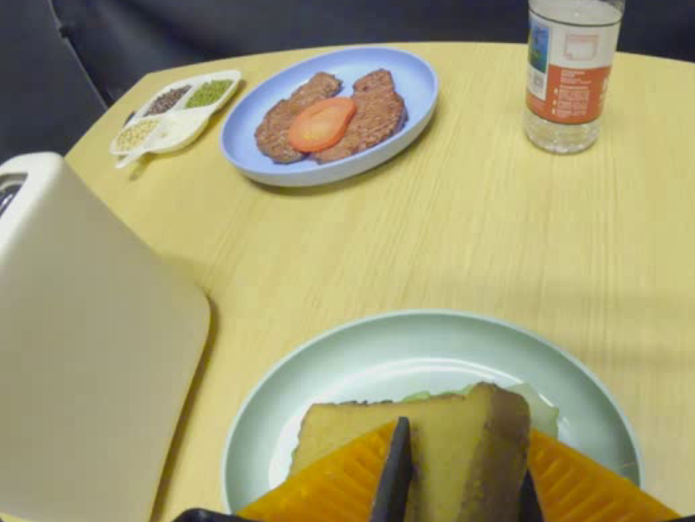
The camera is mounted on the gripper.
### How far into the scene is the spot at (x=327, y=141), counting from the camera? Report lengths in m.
0.351 m

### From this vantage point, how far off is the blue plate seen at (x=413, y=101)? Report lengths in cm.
37.5 cm

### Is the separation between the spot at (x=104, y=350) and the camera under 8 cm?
no

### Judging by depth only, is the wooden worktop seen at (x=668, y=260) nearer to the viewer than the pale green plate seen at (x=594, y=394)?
no

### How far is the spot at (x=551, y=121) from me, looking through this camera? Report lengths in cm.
28.3 cm

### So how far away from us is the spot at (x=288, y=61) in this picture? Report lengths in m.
0.519 m

